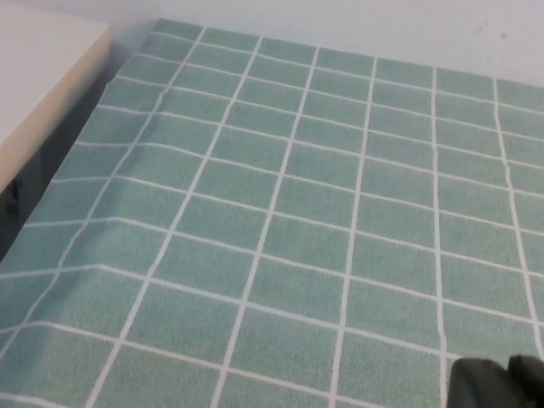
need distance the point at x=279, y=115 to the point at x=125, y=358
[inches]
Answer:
9.7 in
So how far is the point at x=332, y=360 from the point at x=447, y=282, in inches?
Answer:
3.6 in
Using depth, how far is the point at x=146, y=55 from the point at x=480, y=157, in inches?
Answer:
10.3 in
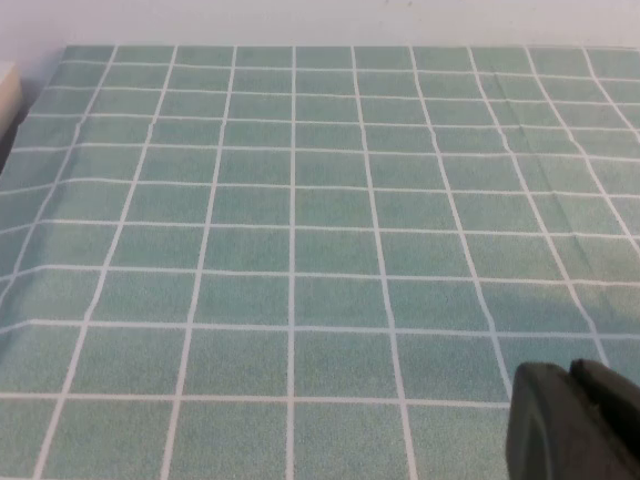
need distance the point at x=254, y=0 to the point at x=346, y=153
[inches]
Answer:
7.1 in
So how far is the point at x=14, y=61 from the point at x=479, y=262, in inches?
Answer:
16.9 in
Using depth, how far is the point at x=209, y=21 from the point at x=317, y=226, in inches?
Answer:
10.1 in
